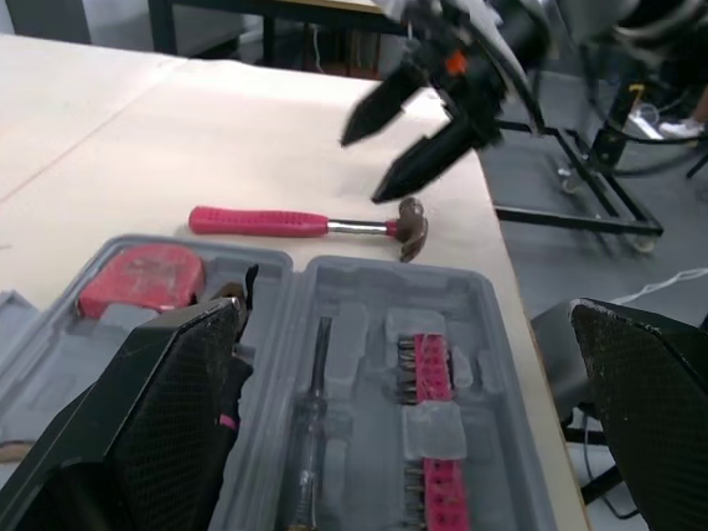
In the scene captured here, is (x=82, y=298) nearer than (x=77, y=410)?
No

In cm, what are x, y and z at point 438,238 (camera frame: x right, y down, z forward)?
(6.5, -2.1, 38.2)

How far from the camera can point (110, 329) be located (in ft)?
0.843

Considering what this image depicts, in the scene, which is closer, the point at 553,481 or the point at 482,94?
the point at 553,481

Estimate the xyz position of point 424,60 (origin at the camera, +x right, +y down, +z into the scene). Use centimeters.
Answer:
(4.1, -12.0, 28.8)

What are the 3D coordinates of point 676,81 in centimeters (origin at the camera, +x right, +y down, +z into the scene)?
(21.1, -12.0, 31.8)

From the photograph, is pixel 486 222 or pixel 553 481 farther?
pixel 486 222

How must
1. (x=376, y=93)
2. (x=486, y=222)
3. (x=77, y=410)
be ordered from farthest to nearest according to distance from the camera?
(x=486, y=222)
(x=376, y=93)
(x=77, y=410)

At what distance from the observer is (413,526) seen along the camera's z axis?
191 millimetres

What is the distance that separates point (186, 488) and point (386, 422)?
0.168 meters

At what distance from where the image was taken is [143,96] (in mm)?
580

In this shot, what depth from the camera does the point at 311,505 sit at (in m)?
0.192

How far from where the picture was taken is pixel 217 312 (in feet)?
0.287

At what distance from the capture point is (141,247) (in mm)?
302

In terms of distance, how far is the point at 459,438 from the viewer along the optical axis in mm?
218

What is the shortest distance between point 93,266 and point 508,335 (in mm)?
251

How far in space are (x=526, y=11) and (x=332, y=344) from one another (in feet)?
0.746

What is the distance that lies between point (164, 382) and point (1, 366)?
0.208 metres

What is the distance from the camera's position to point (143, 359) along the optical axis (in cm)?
6.8

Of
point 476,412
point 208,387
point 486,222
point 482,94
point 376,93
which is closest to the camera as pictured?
point 208,387

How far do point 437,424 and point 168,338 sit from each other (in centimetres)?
17.7

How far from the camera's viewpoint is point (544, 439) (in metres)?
0.236

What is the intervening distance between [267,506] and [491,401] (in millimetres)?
121
